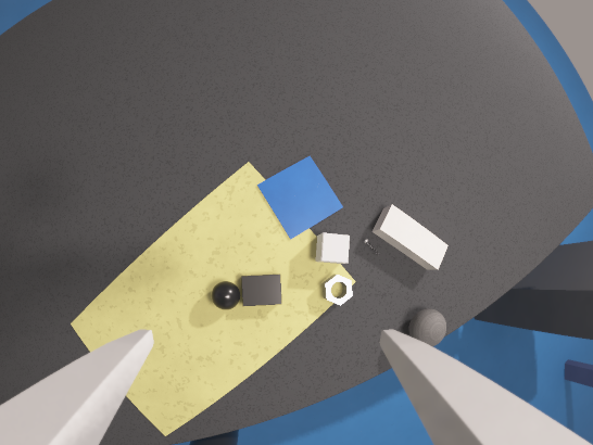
fingertip advance needed to reach the block at (261, 290): 0.270 meters
the nut at (344, 292) approach depth from the jaw tips: 0.283 meters
three-part TCP move to the point at (127, 193): left 0.221 meters / up 0.050 meters / forward 0.327 meters
the ball at (225, 295) distance (gripper tips): 0.269 meters
fingertip distance (the cube at (332, 248)): 0.290 meters
